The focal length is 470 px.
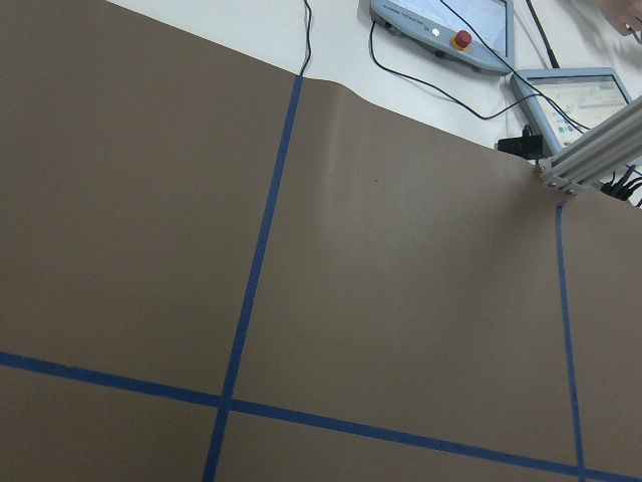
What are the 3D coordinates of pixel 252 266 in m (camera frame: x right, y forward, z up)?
(-0.070, 0.471, -0.023)

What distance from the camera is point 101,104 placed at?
480mm

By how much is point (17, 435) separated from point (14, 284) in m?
0.121

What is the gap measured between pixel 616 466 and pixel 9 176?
70.6 centimetres

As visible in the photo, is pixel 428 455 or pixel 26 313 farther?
pixel 428 455

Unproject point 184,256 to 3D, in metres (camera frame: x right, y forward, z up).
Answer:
(-0.133, 0.451, -0.012)

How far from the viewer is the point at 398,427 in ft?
1.512

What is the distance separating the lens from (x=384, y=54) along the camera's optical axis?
31.92 inches

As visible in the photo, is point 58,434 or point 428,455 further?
point 428,455

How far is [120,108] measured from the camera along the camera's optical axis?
48.6cm

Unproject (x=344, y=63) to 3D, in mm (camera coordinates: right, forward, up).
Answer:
(38, 770, 297)

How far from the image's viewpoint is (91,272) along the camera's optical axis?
16.41 inches

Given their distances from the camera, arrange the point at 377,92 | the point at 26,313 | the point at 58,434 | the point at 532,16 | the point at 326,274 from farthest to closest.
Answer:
the point at 532,16
the point at 377,92
the point at 326,274
the point at 26,313
the point at 58,434

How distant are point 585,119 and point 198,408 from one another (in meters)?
0.868

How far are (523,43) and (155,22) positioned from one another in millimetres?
764

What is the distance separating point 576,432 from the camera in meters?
0.530

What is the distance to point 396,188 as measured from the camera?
57.3cm

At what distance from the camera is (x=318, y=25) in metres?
0.782

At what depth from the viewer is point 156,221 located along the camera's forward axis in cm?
45.5

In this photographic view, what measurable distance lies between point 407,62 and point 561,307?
487mm

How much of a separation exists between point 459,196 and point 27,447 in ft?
1.712

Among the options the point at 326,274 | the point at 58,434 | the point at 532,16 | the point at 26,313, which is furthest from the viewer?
the point at 532,16

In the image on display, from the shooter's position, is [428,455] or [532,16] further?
[532,16]
